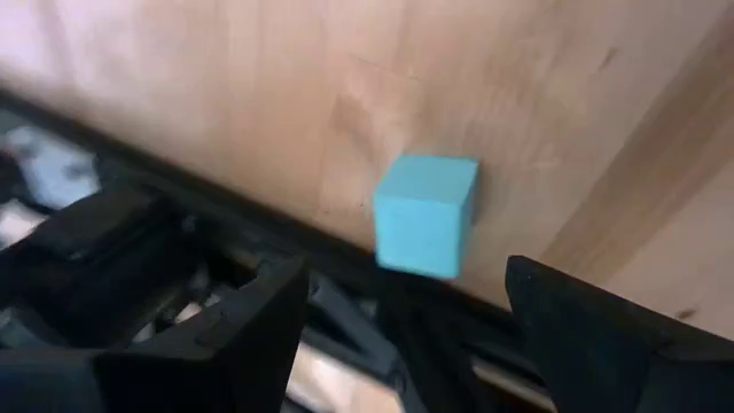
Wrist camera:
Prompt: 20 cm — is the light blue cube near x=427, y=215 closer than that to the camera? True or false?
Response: true

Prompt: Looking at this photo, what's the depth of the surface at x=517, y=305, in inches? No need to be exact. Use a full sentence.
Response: In camera coordinates, the surface at x=517, y=305 has a depth of 4 in.

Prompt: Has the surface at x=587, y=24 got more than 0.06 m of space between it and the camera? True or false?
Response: true

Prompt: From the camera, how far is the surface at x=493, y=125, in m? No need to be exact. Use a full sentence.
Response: The surface at x=493, y=125 lies at roughly 0.12 m from the camera.

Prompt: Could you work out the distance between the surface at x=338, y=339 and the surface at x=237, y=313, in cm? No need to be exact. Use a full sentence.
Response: The distance separating the surface at x=338, y=339 and the surface at x=237, y=313 is roughly 13 cm.

